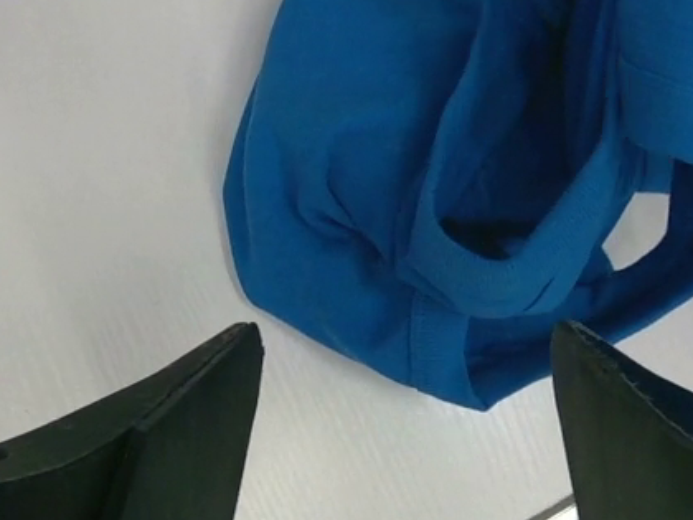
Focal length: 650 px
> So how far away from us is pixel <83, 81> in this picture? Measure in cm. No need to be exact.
Looks like 28 cm.
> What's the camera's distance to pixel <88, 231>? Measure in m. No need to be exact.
0.27 m, roughly.
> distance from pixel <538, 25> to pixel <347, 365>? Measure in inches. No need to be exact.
Straight line: 7 in.
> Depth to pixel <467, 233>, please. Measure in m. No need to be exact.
It's 0.27 m away.
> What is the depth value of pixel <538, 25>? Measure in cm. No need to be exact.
It's roughly 27 cm from the lens.
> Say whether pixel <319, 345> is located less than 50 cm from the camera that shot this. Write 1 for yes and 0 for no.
1
